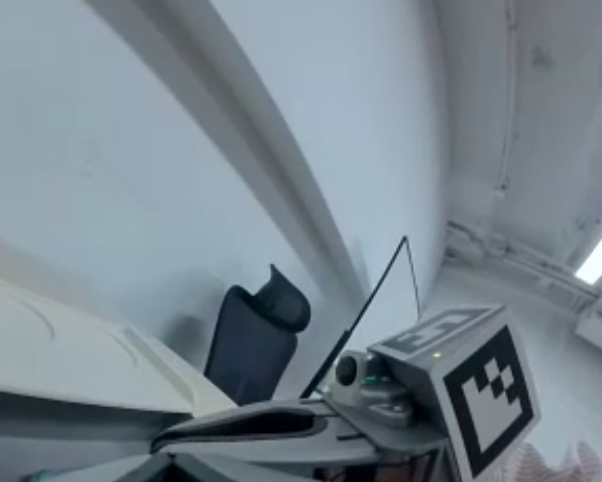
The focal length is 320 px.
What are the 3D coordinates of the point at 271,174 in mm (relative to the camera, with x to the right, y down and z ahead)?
(-107, -258, 1264)

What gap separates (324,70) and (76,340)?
3.817ft

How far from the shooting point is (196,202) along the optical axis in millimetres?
992

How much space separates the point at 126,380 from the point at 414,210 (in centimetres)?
242.0

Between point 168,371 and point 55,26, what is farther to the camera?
point 55,26

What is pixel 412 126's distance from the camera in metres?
1.957

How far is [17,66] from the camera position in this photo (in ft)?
1.514

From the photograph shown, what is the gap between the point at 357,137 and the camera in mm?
1426

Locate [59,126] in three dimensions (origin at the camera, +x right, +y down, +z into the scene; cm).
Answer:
(-52.5, -29.4, 57.8)

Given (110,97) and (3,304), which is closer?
(3,304)

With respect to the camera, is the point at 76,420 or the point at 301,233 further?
the point at 301,233

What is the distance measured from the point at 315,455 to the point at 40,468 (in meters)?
0.186

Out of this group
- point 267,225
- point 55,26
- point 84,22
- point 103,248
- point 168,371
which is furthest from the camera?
point 267,225

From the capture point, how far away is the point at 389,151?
1.753 m

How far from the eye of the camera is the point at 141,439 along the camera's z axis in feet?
0.795

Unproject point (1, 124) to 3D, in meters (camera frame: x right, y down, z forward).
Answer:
(-0.598, -0.287, 0.462)

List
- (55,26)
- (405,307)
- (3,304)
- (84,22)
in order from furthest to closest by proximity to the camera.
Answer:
(405,307), (84,22), (55,26), (3,304)

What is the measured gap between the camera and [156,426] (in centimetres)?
25.0

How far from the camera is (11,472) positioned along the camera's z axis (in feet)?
0.348

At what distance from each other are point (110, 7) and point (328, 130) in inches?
32.48

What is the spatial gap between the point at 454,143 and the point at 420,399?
3.186 m

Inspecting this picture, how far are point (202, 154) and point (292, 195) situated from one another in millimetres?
529

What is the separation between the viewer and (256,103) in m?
0.976
